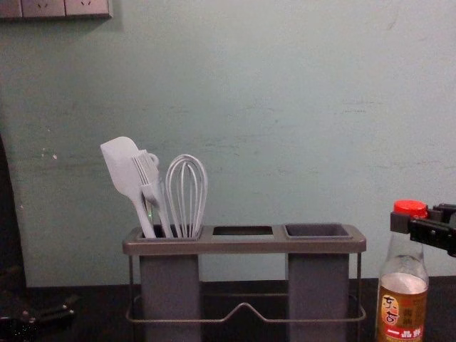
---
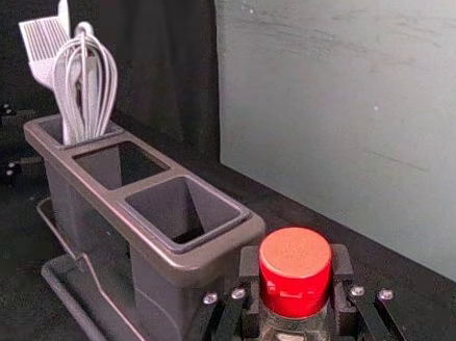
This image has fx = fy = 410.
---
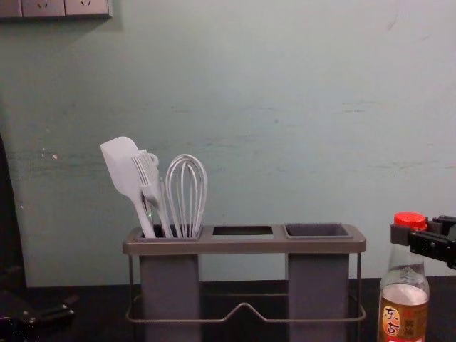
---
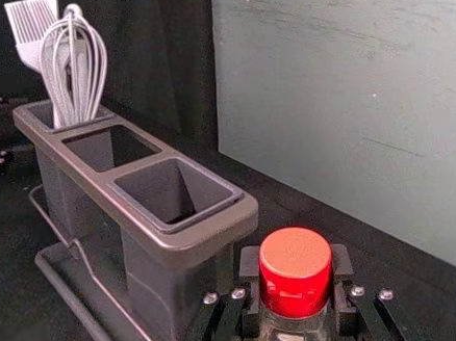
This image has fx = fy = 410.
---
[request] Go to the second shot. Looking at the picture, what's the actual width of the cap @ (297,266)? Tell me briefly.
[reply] Width-wise, the cap @ (297,266) comes in at 2.5 centimeters.
